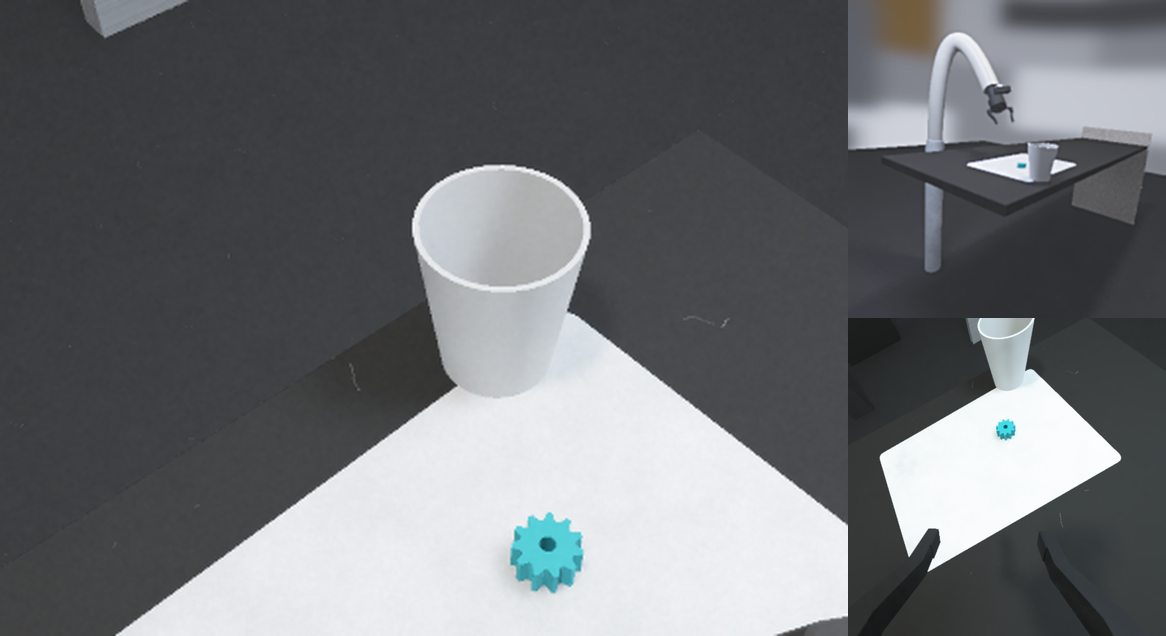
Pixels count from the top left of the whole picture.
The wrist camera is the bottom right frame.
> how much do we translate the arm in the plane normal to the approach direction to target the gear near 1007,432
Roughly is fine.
Right 1 inch / up 2 inches.
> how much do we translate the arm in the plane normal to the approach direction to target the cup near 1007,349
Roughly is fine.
Right 1 inch / up 7 inches.
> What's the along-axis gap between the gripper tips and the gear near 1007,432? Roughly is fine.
8 inches.
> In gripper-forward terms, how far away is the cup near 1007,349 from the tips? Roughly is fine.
9 inches.
